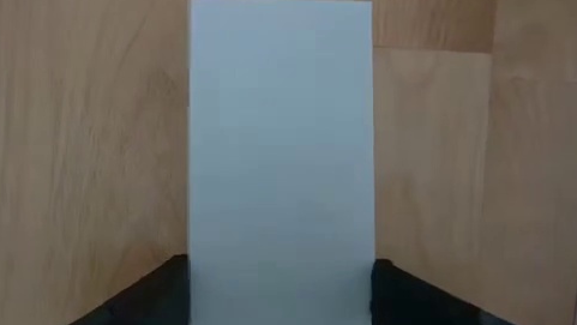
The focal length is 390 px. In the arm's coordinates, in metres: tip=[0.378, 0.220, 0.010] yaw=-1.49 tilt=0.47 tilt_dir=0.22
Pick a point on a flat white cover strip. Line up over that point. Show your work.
Flat white cover strip: at (280, 172)
Spot straight below the gripper: (278, 275)
Gap right in the image ≈ 0.001 m
Gap up in the image ≈ 0.027 m
Image right, in the arm's axes = (cos(yaw), sin(yaw)) = (cos(-1.49), sin(-1.49)) = (0.081, -0.997)
Image up, in the arm's axes = (-sin(yaw), cos(yaw)) = (0.997, 0.081)
Move = gap right · image right + gap up · image up = 0.001 · (0.081, -0.997) + 0.027 · (0.997, 0.081) = (0.027, 0.001) m
New position = tip + move = (0.378, 0.220) + (0.027, 0.001) = (0.405, 0.221) m
Length of the move = √(0.027² + 0.001²) = 0.027 m
Lined up before the move (within 0.02 m)? 0.027 ≥ 0.02, so no
